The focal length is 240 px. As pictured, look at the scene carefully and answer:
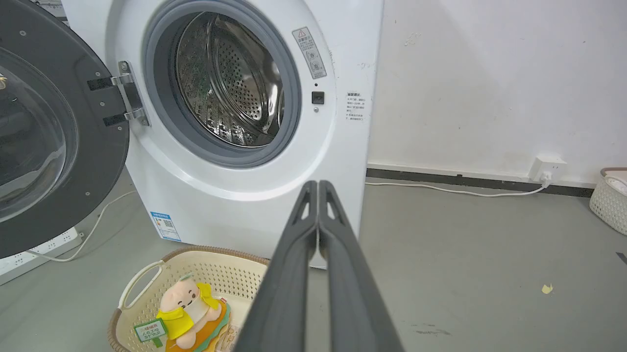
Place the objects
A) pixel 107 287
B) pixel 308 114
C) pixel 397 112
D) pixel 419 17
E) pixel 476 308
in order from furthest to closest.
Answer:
pixel 397 112, pixel 419 17, pixel 107 287, pixel 476 308, pixel 308 114

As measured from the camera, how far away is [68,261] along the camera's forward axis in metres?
0.723

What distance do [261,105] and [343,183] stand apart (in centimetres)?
51.6

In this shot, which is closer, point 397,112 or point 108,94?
point 108,94

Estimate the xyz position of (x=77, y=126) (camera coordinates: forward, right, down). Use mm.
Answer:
(437, -441, -87)

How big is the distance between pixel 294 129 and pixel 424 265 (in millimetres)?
538

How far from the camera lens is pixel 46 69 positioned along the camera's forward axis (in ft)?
1.249

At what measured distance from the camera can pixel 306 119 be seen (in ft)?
1.485

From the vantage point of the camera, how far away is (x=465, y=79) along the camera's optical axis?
0.791 m

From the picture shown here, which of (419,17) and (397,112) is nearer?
(419,17)

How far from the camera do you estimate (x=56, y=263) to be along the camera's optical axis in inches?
28.05

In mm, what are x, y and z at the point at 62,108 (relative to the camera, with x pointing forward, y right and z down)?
(412, -447, -115)

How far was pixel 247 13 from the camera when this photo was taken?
1.257ft

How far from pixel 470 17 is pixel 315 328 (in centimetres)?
95.3

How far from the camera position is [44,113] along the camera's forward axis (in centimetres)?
39.6

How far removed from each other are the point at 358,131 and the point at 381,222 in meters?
0.504

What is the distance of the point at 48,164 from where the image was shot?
1.413ft

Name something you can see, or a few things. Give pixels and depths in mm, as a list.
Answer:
- wall socket [548, 164]: 833 mm
